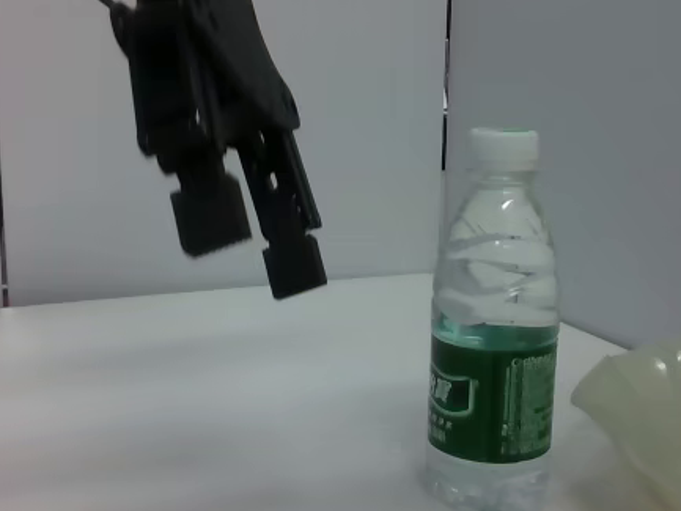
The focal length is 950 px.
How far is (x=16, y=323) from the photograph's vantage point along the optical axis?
2.454ft

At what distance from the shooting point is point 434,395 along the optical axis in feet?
1.451

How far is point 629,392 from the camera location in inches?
19.15

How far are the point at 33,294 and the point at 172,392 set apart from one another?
0.268 m

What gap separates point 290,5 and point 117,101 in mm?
173

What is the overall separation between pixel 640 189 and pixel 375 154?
293mm

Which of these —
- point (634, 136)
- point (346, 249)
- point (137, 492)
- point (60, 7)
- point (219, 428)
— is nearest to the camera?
point (137, 492)

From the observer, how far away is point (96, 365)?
65.3 centimetres

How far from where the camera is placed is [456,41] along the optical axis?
893mm

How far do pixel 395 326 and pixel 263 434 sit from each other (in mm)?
240

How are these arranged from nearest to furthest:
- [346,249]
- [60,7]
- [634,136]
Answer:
[634,136] → [60,7] → [346,249]

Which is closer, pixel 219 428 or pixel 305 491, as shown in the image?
pixel 305 491

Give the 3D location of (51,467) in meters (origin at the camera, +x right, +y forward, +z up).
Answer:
(-0.146, 0.494, -0.107)

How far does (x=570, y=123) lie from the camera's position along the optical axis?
74.7 centimetres

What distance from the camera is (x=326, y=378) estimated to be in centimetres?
63.2

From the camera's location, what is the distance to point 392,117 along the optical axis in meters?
0.901

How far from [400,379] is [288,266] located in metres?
0.269

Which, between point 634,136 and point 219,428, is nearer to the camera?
point 219,428

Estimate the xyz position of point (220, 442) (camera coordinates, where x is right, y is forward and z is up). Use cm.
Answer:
(-6.5, 52.7, -10.2)

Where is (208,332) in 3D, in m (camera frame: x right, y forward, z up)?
(-0.101, 0.734, -0.059)

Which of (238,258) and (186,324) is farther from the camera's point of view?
(238,258)

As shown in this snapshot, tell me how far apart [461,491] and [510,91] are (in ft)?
1.516

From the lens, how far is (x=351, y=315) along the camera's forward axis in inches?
30.94
